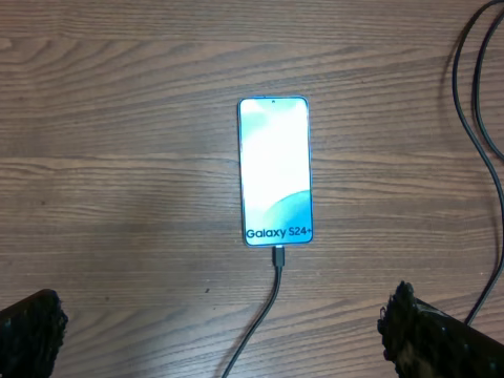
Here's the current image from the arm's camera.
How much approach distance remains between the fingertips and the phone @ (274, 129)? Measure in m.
Around 0.283 m to go.
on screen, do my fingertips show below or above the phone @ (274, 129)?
In the picture, the fingertips are below the phone @ (274, 129).
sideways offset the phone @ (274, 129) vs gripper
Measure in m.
Approximately 0.047 m right.
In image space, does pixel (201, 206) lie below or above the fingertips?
Pixel (201, 206) appears above the fingertips in the photo.
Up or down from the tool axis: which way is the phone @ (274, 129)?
Move down.
